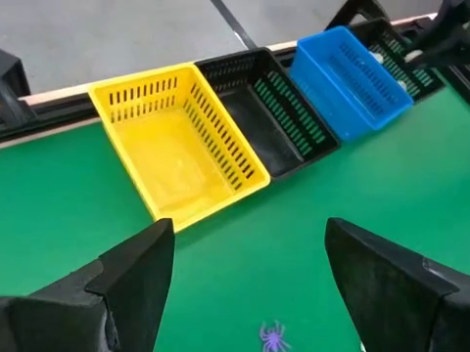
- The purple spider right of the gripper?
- yes
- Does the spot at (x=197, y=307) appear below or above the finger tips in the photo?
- The spot at (x=197, y=307) appears below the finger tips in the photo.
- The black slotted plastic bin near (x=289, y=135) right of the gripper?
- yes
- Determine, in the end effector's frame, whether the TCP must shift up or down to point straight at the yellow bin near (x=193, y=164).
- To aim directly at the yellow bin near (x=193, y=164), the end effector must shift, in its own frame, down.
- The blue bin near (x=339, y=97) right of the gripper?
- yes
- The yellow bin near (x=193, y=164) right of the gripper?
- no
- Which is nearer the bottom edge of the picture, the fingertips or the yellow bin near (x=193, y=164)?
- The fingertips are nearer the bottom of the picture than the yellow bin near (x=193, y=164).
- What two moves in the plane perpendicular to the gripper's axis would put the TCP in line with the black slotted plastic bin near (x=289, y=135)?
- Go 7 centimetres to the right and 3 centimetres down.
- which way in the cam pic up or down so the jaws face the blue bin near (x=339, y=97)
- Move the hand up.
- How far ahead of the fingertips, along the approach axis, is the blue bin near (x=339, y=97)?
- I'd say 32 centimetres.
